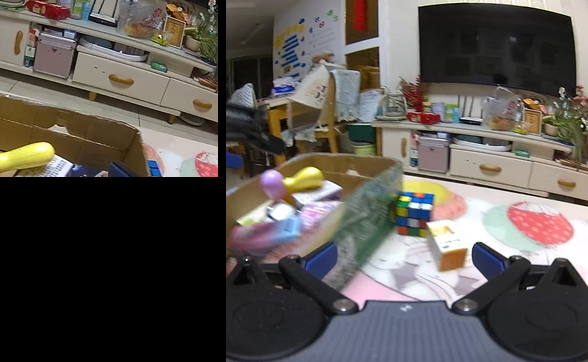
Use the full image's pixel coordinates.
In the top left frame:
farther of the yellow-and-purple rattle near x=7, y=159 and the cardboard box near x=135, y=142 = cardboard box
the point at x=154, y=115 distance from lens (metres) = 1.50
the yellow-and-purple rattle near x=7, y=159 to the cardboard box near x=135, y=142 dist (metres) = 0.16
nearest pick (the point at x=167, y=120, the point at x=19, y=123) = point at x=19, y=123
depth reading for the point at x=28, y=20 (metres) = 1.25
